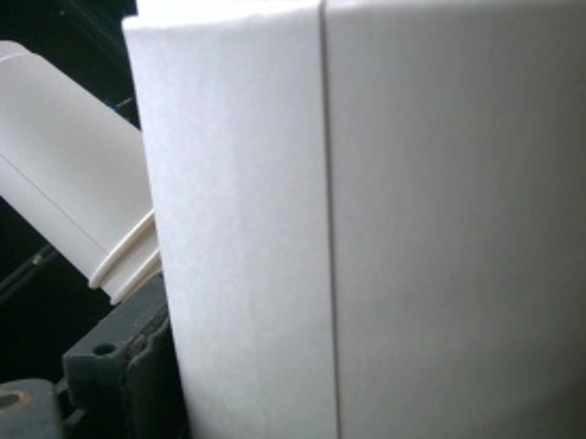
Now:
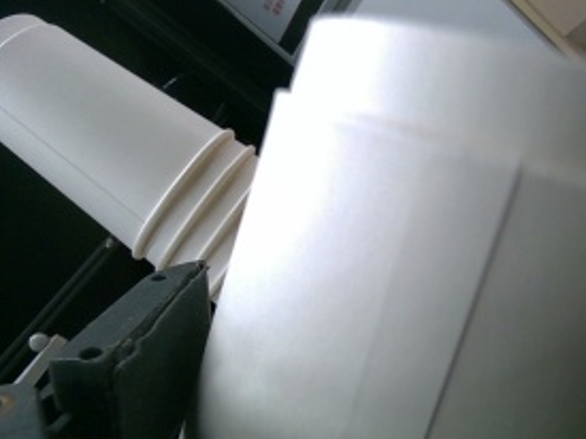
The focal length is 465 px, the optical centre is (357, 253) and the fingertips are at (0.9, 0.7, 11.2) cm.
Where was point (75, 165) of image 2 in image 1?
[43, 192]
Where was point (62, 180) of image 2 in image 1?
[30, 208]
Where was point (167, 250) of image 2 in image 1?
[127, 283]
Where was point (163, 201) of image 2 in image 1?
[127, 238]
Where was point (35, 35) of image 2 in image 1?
[17, 63]
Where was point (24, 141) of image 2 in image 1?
out of view
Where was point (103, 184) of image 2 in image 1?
[70, 214]
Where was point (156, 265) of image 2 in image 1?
[113, 295]
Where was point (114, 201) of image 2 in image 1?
[81, 232]
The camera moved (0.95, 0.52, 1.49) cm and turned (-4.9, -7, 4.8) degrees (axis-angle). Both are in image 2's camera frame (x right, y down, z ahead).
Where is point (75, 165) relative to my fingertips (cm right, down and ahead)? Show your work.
In image 1: (43, 192)
Lens distortion: small
Without the rotation = (43, 192) rotated by (4.9, 7, -4.8) degrees = (111, 180)
Shift in x = 111 − 75 = 36 px
Pixels from centre = 111 − 357 = -246 px
Depth = (focal length × move right − pixels from centre × move ahead) / shift = (465 × 0.95 − (-246) × 1.49) / 36 = (441.75 − (-366.54)) / 36 = 808.29 / 36 = 22.5 cm
Right of the camera ≈ -13.8 cm
Down from the camera ≈ -4.3 cm
From the fingertips = (right, down, depth) − fingertips = (-13.8, -4.3, 22.5) − (0.9, 0.7, 11.2) = (-14.7, -5.0, 11.3) cm
Would closing now pinch that exact spot? no
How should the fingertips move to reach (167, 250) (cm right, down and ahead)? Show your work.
In image 1: (127, 283)
Lens distortion: small
Without the rotation = (127, 283) rotated by (4.9, 7, -4.8) degrees = (196, 259)
Shift in x = 196 − 167 = 29 px
Pixels from centre = 196 − 357 = -161 px
Depth = (focal length × move right − pixels from centre × move ahead) / shift = (465 × 0.95 − (-161) × 1.49) / 29 = (441.75 − (-239.89)) / 29 = 681.64 / 29 = 23.5 cm
Right of the camera = (x − centre x) × depth / focal length = (167 − 357) × 23.5 / 465 = -9.6 cm
Down from the camera = (y − centre y) × depth / focal length = (250 − 253) × 23.5 / 465 = -0.2 cm
From the fingertips = (right, down, depth) − fingertips = (-9.6, -0.2, 23.5) − (0.9, 0.7, 11.2) = (-10.5, -0.9, 12.3) cm
Would closing now pinch that exact spot? no
